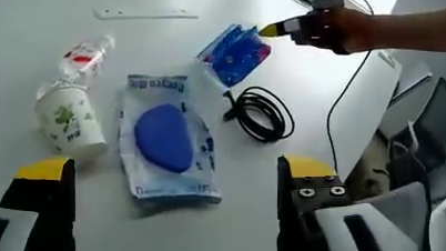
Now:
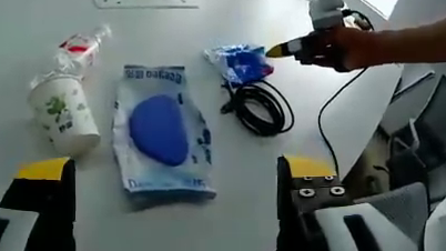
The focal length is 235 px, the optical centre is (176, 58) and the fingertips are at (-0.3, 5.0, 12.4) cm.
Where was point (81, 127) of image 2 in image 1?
[89, 136]
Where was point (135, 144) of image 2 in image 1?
[141, 153]
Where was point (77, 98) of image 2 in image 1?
[83, 107]
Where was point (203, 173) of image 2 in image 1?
[208, 179]
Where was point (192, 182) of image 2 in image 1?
[197, 188]
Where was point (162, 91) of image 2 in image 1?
[166, 100]
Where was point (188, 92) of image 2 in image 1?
[190, 101]
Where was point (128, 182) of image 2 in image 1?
[135, 189]
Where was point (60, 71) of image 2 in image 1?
[66, 81]
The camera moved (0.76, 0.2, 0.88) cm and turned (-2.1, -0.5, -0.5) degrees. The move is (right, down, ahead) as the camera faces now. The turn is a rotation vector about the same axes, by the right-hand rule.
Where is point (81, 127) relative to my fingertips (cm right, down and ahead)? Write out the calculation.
In image 1: (89, 136)
Lens distortion: significant, but it mostly cancels in the depth
Without the rotation = (89, 136) rotated by (2.1, 0.5, 0.5) degrees = (92, 126)
Shift in x = 92 - 81 = 11 px
Pixels from centre = 92 - 176 = -84 px
Depth = (focal length * move right - pixels from centre * move ahead) / shift = (235 * 0.76 - (-84) * 0.88) / 11 = (178.6 - (-73.92)) / 11 = 252.52 / 11 = 23.0 cm
Right of the camera: about -10.2 cm
Down from the camera: about 7.3 cm
Offset = (right, down, depth) - fingertips = (-10.2, 7.3, 23.0) - (-0.3, 5.0, 12.4) = (-9.9, 2.3, 10.6) cm
Between the fingers? no
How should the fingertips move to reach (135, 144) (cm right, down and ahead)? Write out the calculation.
In image 1: (141, 153)
Lens distortion: small
Without the rotation = (141, 153) rotated by (2.1, 0.5, 0.5) degrees = (143, 143)
Shift in x = 143 - 135 = 8 px, too small to triangulate
Estimated depth: about 27.0 cm
Right of the camera: about -5.0 cm
Down from the camera: about 10.5 cm
Offset = (right, down, depth) - fingertips = (-5.0, 10.5, 27.0) - (-0.3, 5.0, 12.4) = (-4.7, 5.5, 14.6) cm
Between the fingers? no
